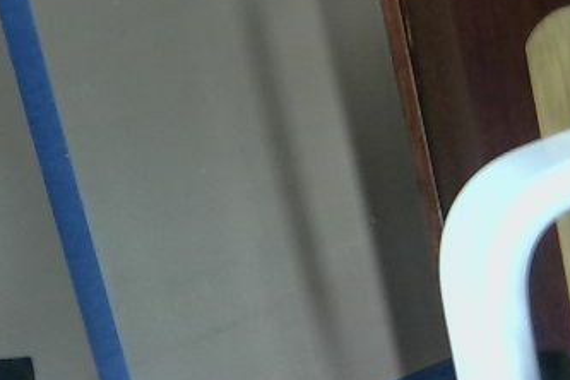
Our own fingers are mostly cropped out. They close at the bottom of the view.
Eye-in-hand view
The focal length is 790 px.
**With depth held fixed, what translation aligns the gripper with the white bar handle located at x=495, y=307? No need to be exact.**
35 millimeters to the right / 24 millimeters up.

